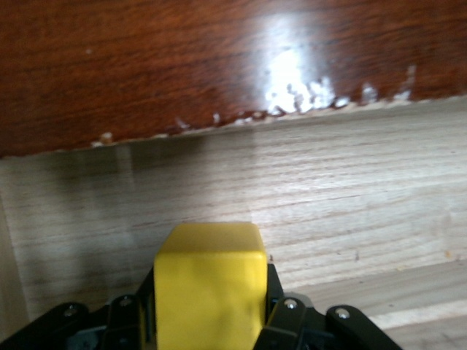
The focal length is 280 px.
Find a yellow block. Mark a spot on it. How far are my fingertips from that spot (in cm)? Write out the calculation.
Where the fingertips would meet: pixel (216, 278), depth ≈ 16.4 cm
Yellow block: pixel (211, 265), depth ≈ 12.2 cm
Forward = object depth − fingertip depth = 12.2 − 16.4 = -4.2 cm
Right of the fingertips ≈ 0.1 cm
Down from the fingertips ≈ -2.1 cm
Distance = √(forward² + right² + down²) = √((-4.2)² + 0.1² + (-2.1)²) = 4.7 cm
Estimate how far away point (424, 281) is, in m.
0.18
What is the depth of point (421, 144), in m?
0.18
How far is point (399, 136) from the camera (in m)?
0.18
